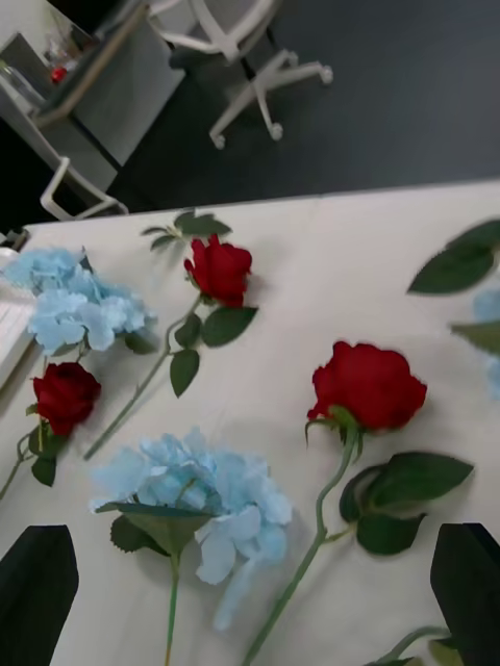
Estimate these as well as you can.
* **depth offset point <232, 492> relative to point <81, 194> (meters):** -1.099
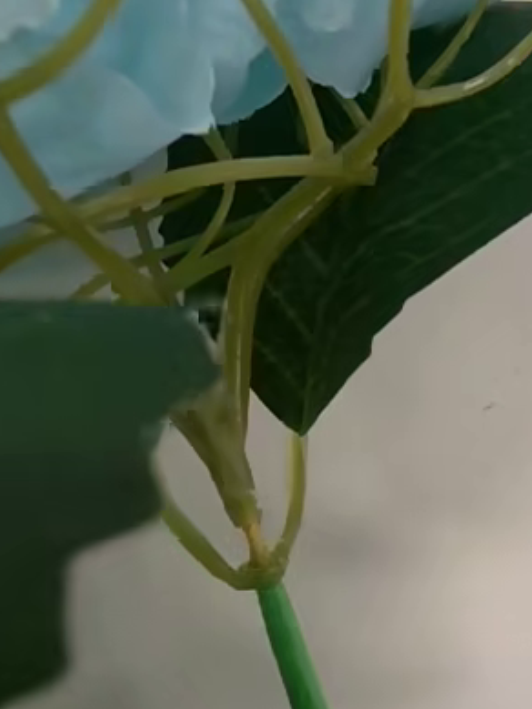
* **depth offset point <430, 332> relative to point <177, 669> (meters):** 0.026
